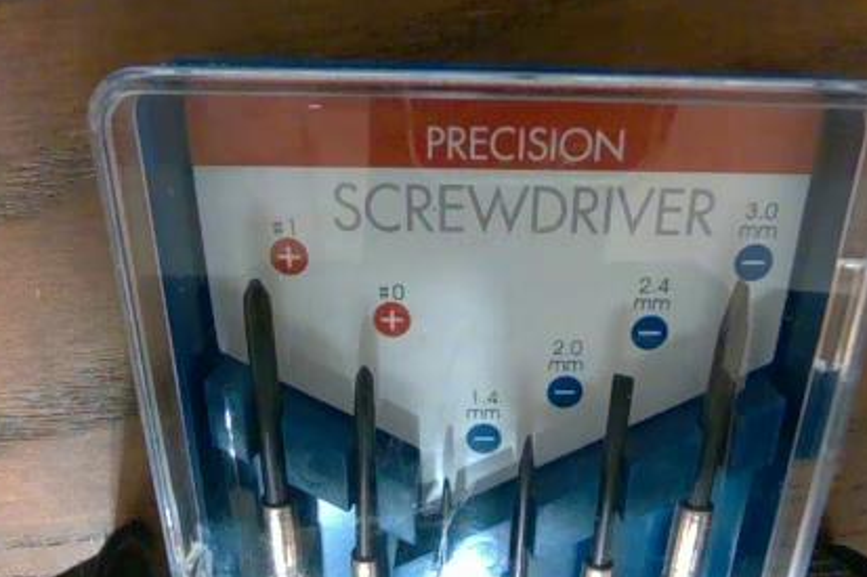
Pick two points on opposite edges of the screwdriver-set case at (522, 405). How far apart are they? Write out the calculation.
True span: about 7.8 cm
Edges: (137, 394), (846, 415)
Apparent span = sqrt((846 - 137)^2 + (415 - 394)^2) = 709 px
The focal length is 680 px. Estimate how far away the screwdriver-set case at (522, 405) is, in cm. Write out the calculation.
Distance from the camera = focal length * true span / apparent span = 680 * 7.8 / 709 = 7.5 cm
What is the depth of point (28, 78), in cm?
7.1
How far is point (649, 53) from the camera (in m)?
0.07
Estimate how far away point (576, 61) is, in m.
0.07
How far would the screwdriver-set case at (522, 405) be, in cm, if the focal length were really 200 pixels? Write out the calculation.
Distance from the camera = focal length * true span / apparent span = 200 * 7.8 / 709 = 2.2 cm
